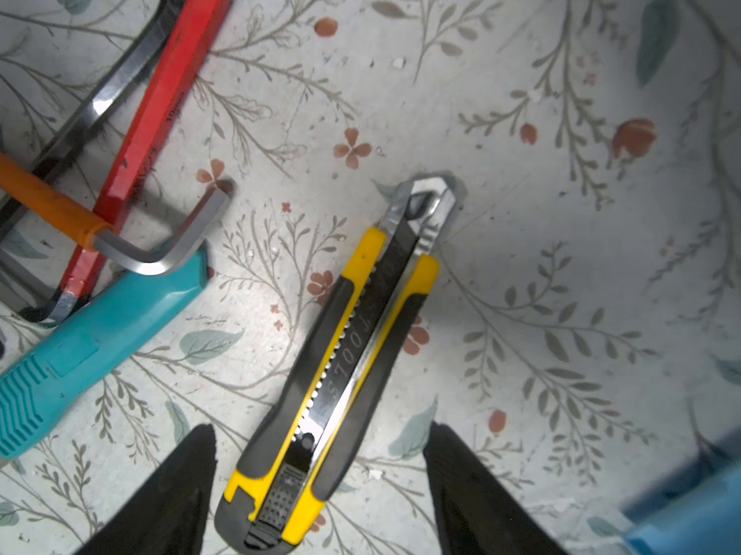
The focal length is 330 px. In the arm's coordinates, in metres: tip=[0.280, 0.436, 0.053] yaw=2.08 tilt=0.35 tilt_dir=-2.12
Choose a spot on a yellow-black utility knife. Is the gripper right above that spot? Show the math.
Yellow-black utility knife: at (342, 356)
Spot straight below the gripper: (329, 404)
Error right in the picture ≈ 0.004 m
Error up in the picture ≈ 0.015 m
Picture right, in the arm's axes = (cos(yaw), sin(yaw)) = (cos(2.08), sin(2.08)) = (-0.487, 0.873)
Picture up, in the arm's axes = (-sin(yaw), cos(yaw)) = (-0.873, -0.487)
Move = error right · picture right + error up · picture up = 0.004 · (-0.487, 0.873) + 0.015 · (-0.873, -0.487) = (-0.015, -0.004) m
Goal = tip + move = (0.280, 0.436) + (-0.015, -0.004) = (0.265, 0.432) m
Distance to move = √((-0.015)² + (-0.004)²) = 0.016 m
Lined up (within 0.02 m)? 0.016 < 0.02, so yes
